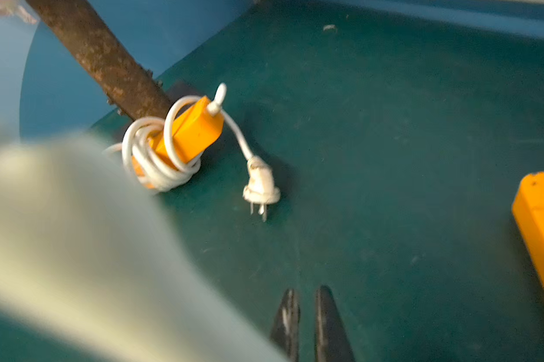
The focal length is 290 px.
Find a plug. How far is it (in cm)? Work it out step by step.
Pixel: (261, 192)
Opposite edges: (243, 195), (274, 182)
Span in pixels = √((274 - 243)² + (195 - 182)²) = 34 px
Actual span ≈ 3.2 cm
Depth = focal length × actual span / span in pixels = 290 × 3.2 / 34 = 27.3 cm
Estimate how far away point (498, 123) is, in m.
0.270
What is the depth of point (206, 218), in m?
0.315
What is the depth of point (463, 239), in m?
0.217
